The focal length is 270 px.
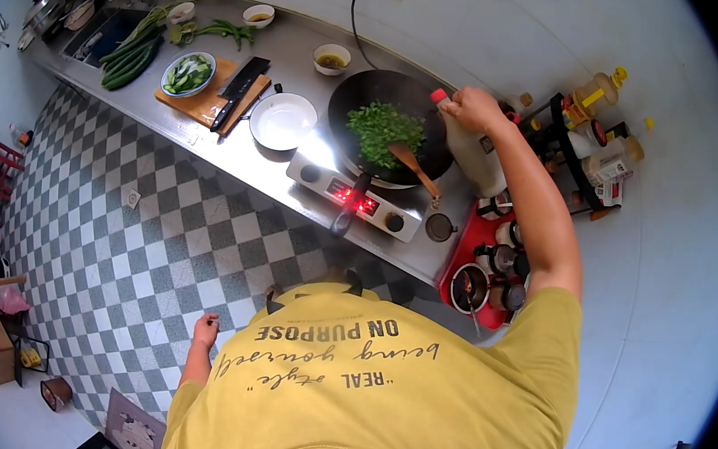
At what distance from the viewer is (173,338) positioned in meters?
1.16

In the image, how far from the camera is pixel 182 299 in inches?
47.43

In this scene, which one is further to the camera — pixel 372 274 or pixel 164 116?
pixel 372 274

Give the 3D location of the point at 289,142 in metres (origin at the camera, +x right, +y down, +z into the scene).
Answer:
(-0.170, -0.205, 0.644)

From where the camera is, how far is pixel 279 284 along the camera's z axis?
1326 millimetres

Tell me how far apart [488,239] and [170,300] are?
1.52 m

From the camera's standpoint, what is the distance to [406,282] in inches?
54.55

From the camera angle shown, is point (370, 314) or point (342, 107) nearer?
point (370, 314)

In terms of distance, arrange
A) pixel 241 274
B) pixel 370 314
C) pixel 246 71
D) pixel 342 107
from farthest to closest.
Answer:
pixel 241 274 → pixel 246 71 → pixel 342 107 → pixel 370 314

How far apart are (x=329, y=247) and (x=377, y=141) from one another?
839 millimetres

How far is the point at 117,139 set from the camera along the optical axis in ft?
4.04

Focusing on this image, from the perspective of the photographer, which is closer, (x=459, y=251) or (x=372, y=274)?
(x=459, y=251)

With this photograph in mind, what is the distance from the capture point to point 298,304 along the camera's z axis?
35.1 centimetres

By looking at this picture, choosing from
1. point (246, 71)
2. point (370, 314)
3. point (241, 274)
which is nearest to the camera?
point (370, 314)

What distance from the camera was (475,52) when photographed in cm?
62.3

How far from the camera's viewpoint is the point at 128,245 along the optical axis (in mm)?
1148

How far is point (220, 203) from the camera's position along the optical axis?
132.6cm

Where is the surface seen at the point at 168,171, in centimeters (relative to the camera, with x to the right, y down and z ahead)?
(-109.4, -31.1, 127.4)

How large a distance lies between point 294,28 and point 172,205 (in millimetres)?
1119

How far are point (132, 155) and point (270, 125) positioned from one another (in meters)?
1.29

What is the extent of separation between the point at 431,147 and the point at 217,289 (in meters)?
1.21

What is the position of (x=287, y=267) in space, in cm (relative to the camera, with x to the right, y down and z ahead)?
(-36.1, 22.1, 134.2)

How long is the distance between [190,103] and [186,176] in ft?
2.71
